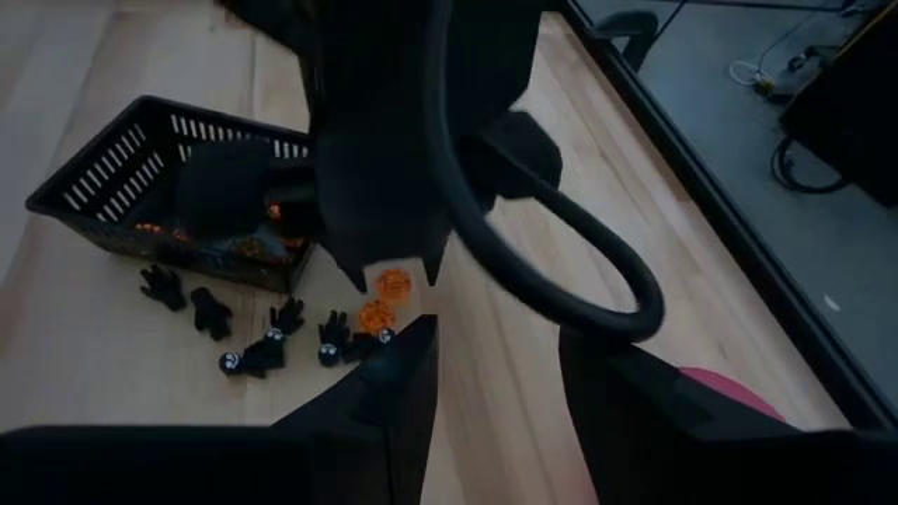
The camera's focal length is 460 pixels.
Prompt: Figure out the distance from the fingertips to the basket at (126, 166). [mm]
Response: ~299 mm.

